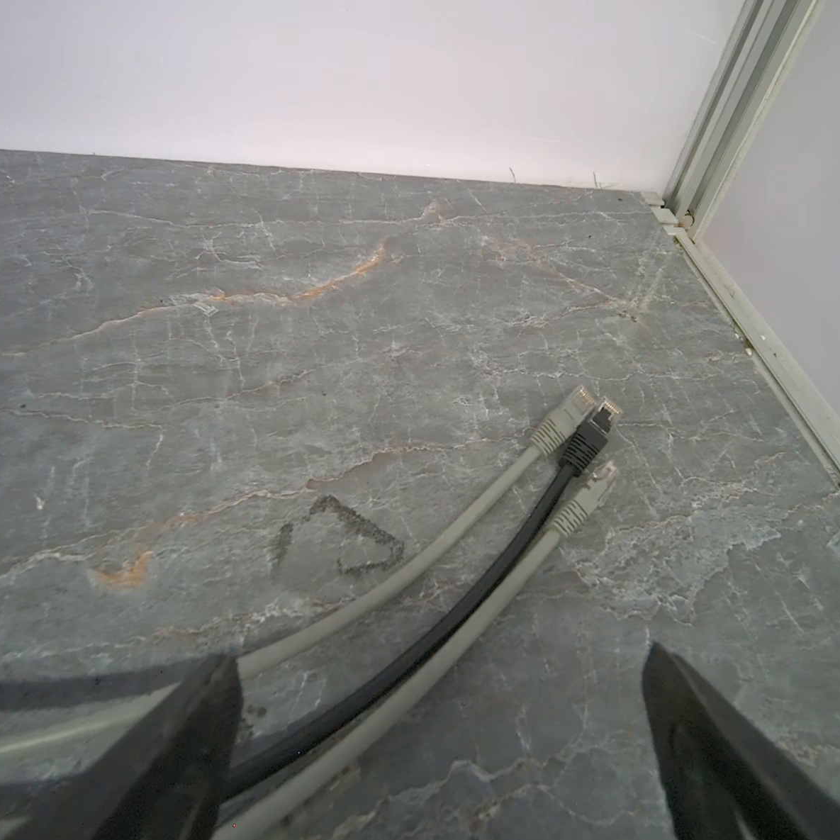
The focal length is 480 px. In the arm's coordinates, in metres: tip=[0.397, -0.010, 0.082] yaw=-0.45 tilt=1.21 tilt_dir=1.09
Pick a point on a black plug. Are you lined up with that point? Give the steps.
Black plug: pixel (590, 438)
Spot straight below the gripper: (422, 750)
Gap right in the picture ≈ 0.073 m
Gap up in the picture ≈ 0.109 m
Picture right, in the arm's axes = (cos(yaw), sin(yaw)) = (cos(-0.45), sin(-0.45)) = (0.900, -0.435)
Picture up, in the arm's axes = (-sin(yaw), cos(yaw)) = (0.435, 0.900)
Move = gap right * picture right + gap up * picture up = 0.073 * (0.900, -0.435) + 0.109 * (0.435, 0.900) = (0.113, 0.066) m
Target = tip + move = (0.397, -0.010) + (0.113, 0.066) = (0.510, 0.056) m
Length of the move = sqrt(0.113^2 + 0.066^2) = 0.131 m
Lined up (within 0.02 m)? 0.131 >= 0.02, so no
